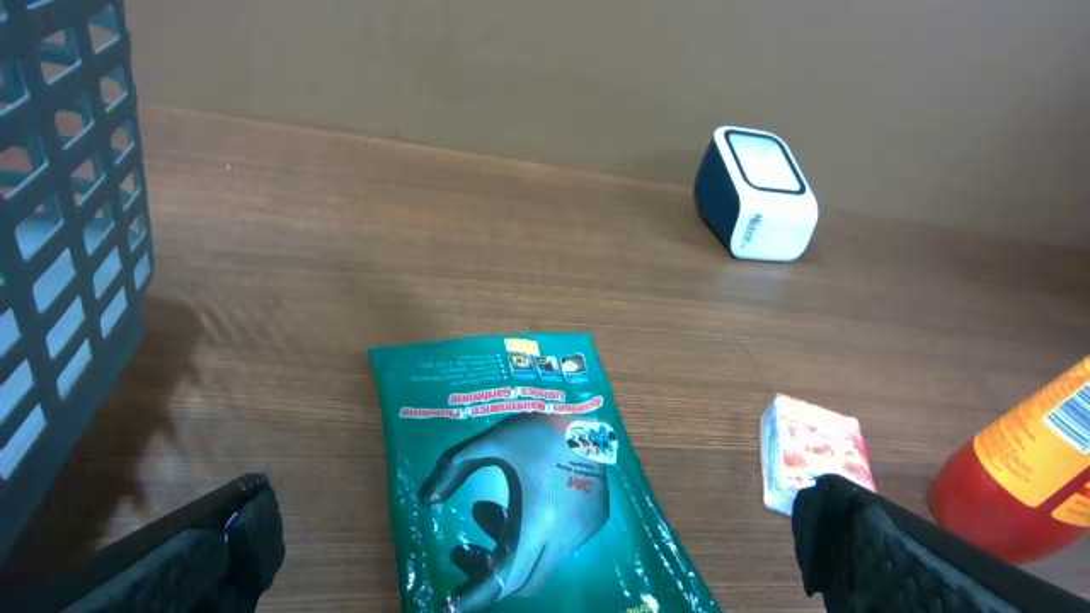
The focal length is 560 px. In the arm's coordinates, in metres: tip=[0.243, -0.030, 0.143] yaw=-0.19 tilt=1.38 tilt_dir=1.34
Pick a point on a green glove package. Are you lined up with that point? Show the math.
Green glove package: pixel (532, 530)
Spot straight below the gripper: below the picture
Error right in the picture: about 0.023 m
Error up in the picture: about 0.080 m
Picture right, in the arm's axes = (cos(yaw), sin(yaw)) = (cos(-0.19), sin(-0.19)) = (0.982, -0.189)
Picture up, in the arm's axes = (-sin(yaw), cos(yaw)) = (0.189, 0.982)
Move = error right * picture right + error up * picture up = 0.023 * (0.982, -0.189) + 0.080 * (0.189, 0.982) = (0.038, 0.074) m
New position = tip + move = (0.243, -0.030) + (0.038, 0.074) = (0.281, 0.044) m
Length of the move = sqrt(0.038^2 + 0.074^2) = 0.083 m
Lined up (within 0.02 m)? 0.083 >= 0.02, so no
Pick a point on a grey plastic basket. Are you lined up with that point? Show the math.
Grey plastic basket: pixel (77, 261)
Spot straight below the gripper: below the picture
Error right in the picture: about -0.173 m
Error up in the picture: about 0.126 m
Picture right, in the arm's axes = (cos(yaw), sin(yaw)) = (cos(-0.19), sin(-0.19)) = (0.982, -0.189)
Picture up, in the arm's axes = (-sin(yaw), cos(yaw)) = (0.189, 0.982)
Move = error right * picture right + error up * picture up = -0.173 * (0.982, -0.189) + 0.126 * (0.189, 0.982) = (-0.146, 0.156) m
New position = tip + move = (0.243, -0.030) + (-0.146, 0.156) = (0.097, 0.126) m
Length of the move = sqrt((-0.146)^2 + 0.156^2) = 0.214 m
Lined up (within 0.02 m)? 0.214 >= 0.02, so no
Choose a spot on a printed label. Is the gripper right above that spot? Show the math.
Printed label: pixel (1031, 448)
Spot straight below the gripper: below the picture
Error right in the picture: about 0.266 m
Error up in the picture: about 0.121 m
Picture right, in the arm's axes = (cos(yaw), sin(yaw)) = (cos(-0.19), sin(-0.19)) = (0.982, -0.189)
Picture up, in the arm's axes = (-sin(yaw), cos(yaw)) = (0.189, 0.982)
Move = error right * picture right + error up * picture up = 0.266 * (0.982, -0.189) + 0.121 * (0.189, 0.982) = (0.284, 0.069) m
New position = tip + move = (0.243, -0.030) + (0.284, 0.069) = (0.527, 0.039) m
Length of the move = sqrt(0.284^2 + 0.069^2) = 0.292 m
Lined up (within 0.02 m)? 0.292 >= 0.02, so no
